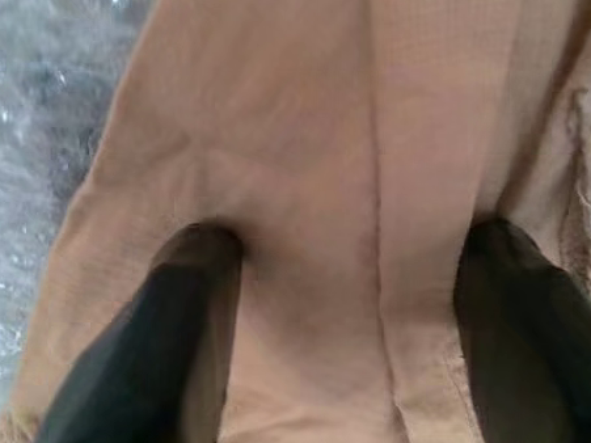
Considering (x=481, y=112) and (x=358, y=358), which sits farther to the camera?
(x=358, y=358)

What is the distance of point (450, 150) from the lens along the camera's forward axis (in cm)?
7.9

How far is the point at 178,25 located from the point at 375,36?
1.11 inches

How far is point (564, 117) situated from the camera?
0.080 metres

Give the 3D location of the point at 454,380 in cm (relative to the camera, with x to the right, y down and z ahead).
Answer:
(3.3, 3.3, 10.9)

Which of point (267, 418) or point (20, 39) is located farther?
point (267, 418)

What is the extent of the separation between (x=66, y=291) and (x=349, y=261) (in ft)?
0.179

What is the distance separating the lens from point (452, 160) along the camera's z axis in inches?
3.13

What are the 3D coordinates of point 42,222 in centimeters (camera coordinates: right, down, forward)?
(-4.6, 0.0, 9.4)

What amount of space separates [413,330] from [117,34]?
72 millimetres

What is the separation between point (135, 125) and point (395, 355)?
0.214ft

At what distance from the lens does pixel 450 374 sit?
0.108 m

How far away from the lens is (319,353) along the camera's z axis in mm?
109

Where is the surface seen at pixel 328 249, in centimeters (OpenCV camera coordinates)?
(0.6, 0.5, 9.2)

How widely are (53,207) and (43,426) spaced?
0.043 metres

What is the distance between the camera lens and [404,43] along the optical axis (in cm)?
7.1

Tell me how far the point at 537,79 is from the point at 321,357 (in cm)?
6.7

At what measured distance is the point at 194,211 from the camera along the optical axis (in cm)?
9.2

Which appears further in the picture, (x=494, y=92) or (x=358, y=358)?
(x=358, y=358)

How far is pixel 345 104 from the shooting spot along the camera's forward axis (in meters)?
0.079

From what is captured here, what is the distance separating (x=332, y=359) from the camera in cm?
10.9
